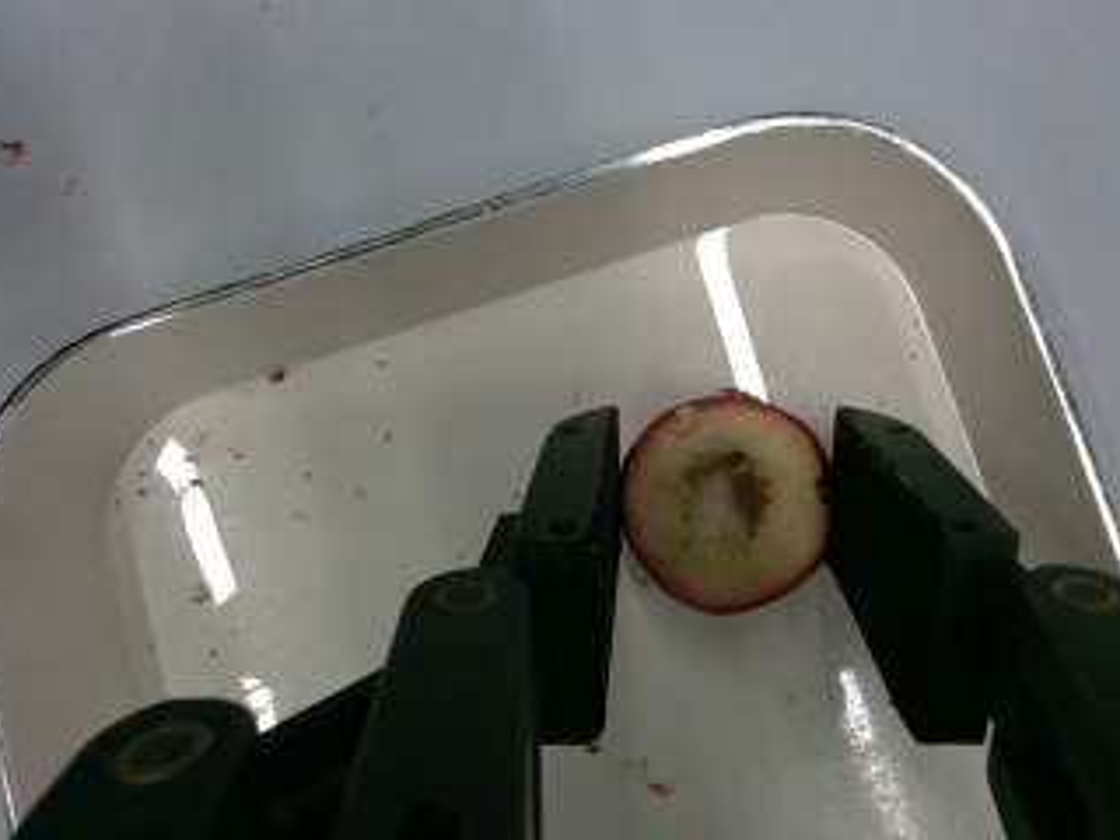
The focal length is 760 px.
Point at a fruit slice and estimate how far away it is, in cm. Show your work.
Pixel: (726, 460)
Endpoints: (624, 502), (824, 502)
Size in the image = 824 - 624 = 200 px
True size ≈ 2.2 cm
Distance = focal length * true size / size in the image = 760 * 2.2 / 200 = 8.4 cm
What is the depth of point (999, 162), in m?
0.124
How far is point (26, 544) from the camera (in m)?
0.109
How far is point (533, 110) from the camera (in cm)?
12.7
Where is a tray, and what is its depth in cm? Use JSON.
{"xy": [257, 460], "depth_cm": 12.0}
